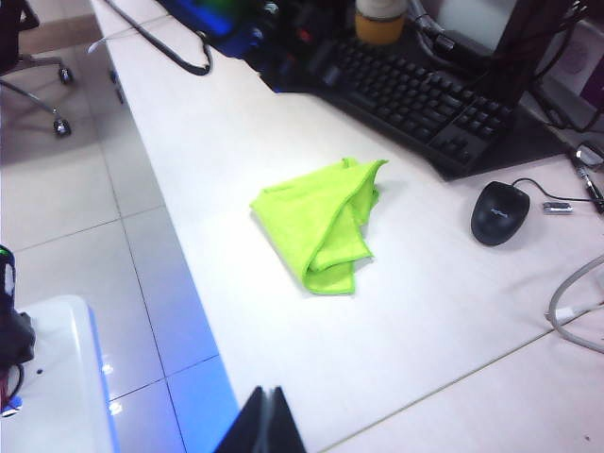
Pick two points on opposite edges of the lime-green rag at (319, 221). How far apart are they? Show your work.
Actual size ≈ 13.6 cm
Opposite edges: (254, 211), (359, 228)
Size in pixels = √((359 - 254)² + (228 - 211)²) = 106 px
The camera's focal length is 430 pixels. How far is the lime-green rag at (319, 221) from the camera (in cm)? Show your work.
Depth = focal length × actual size / size in pixels = 430 × 13.6 / 106 = 55.2 cm
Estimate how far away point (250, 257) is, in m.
0.529
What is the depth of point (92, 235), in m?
1.480
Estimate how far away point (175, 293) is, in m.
1.345
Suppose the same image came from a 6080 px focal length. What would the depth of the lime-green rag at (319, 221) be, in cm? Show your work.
Depth = focal length × actual size / size in pixels = 6080 × 13.6 / 106 = 780.1 cm
